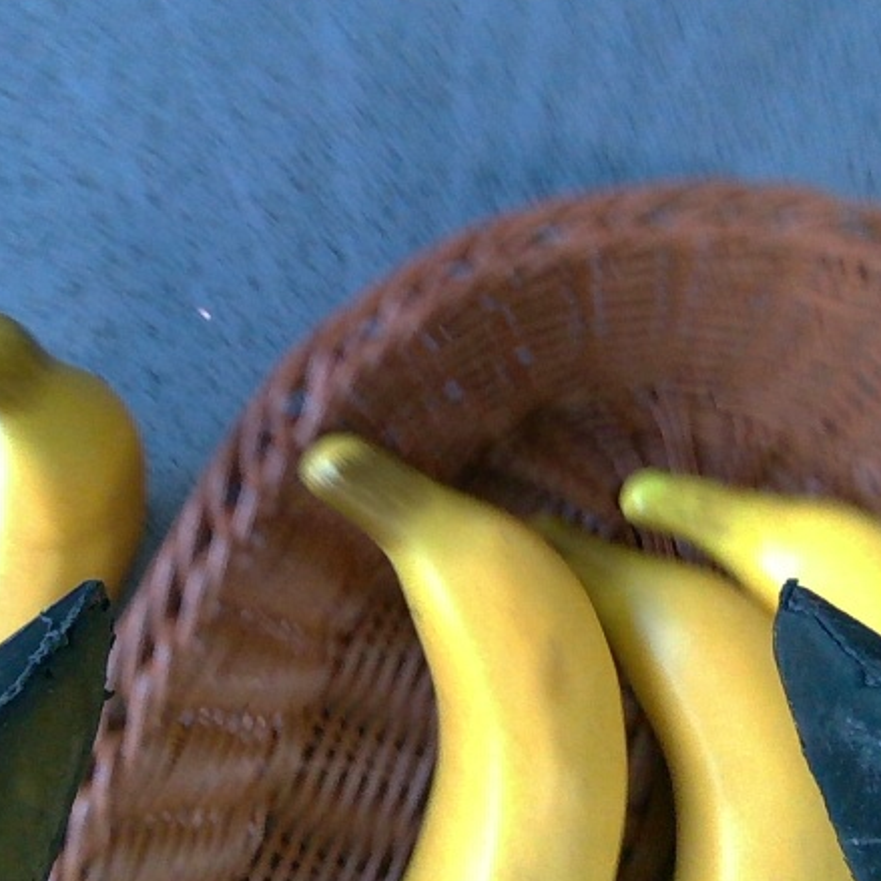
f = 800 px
Is the pointing axis of your fingers within 4.8cm of the long banana at [771, 538]?
Options: Yes | No
=> No
Is the pointing axis of your fingers within 4cm of the basket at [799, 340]?
Options: Yes | No
=> No
how far forward along the gripper's pointing direction is the long banana at [771, 538] relative to the finger tips
Options: 48.5cm | 27.5cm | 8.8cm | 15.6cm
=> 8.8cm
Need depth of the basket from the camera.
Options: 20.1cm | 11.8cm | 6.9cm | 4.1cm
=> 20.1cm
